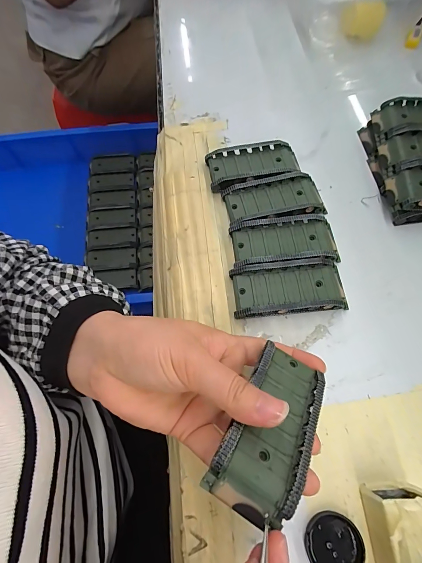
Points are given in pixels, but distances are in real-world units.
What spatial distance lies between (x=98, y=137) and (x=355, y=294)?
0.560 metres

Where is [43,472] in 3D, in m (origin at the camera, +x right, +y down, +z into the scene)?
(-0.095, 0.108, 0.168)

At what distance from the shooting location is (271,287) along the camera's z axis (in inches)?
9.96

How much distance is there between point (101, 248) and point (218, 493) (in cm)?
47.4

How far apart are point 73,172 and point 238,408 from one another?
664 mm

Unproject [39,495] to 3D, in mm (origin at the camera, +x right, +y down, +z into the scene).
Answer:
(-95, 119, 164)

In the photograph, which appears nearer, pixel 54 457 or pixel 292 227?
pixel 54 457

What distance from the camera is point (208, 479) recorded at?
14.7 cm

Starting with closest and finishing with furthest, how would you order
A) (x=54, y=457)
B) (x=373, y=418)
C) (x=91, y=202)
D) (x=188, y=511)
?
(x=54, y=457) < (x=188, y=511) < (x=373, y=418) < (x=91, y=202)

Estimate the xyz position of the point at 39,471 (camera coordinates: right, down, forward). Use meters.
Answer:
(-0.096, 0.106, 0.165)

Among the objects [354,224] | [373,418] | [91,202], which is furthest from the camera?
[91,202]

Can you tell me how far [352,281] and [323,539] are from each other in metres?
0.192

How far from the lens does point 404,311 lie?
257 mm

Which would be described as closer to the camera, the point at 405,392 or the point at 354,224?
the point at 405,392

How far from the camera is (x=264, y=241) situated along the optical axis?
27.6 centimetres

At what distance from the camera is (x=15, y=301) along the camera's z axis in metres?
0.236

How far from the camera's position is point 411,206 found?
269 mm

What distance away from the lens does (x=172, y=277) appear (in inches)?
10.50

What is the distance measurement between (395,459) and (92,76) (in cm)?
84.5

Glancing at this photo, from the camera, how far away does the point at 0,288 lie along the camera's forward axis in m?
0.249

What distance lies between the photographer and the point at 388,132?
0.991 ft

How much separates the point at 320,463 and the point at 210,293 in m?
0.152

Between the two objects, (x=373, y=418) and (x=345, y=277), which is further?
(x=345, y=277)
